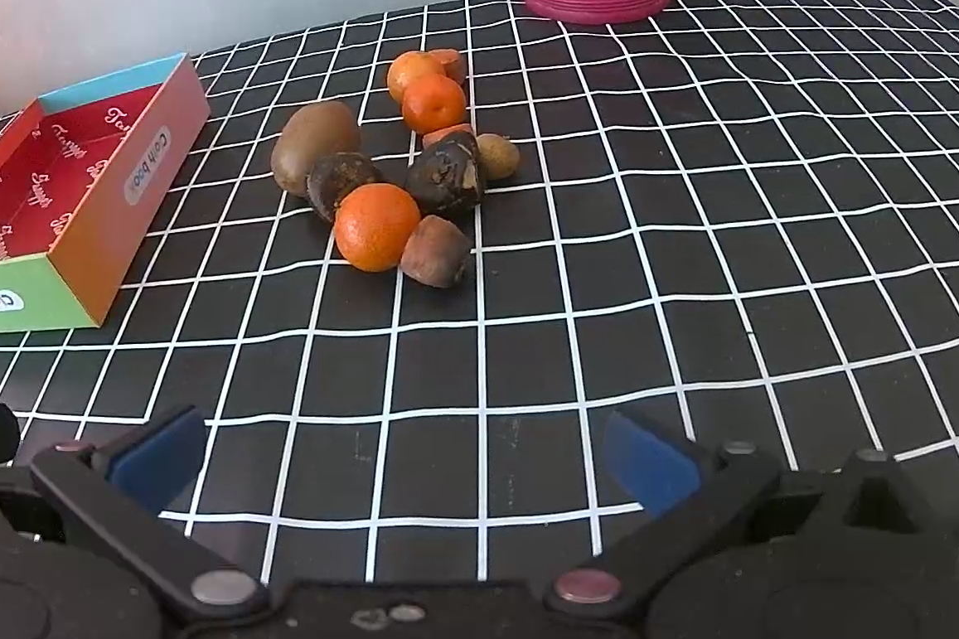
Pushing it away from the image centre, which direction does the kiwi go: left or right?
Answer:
Left
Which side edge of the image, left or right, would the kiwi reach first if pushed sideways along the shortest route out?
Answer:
Left
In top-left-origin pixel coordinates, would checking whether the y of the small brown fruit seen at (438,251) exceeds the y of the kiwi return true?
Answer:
Yes
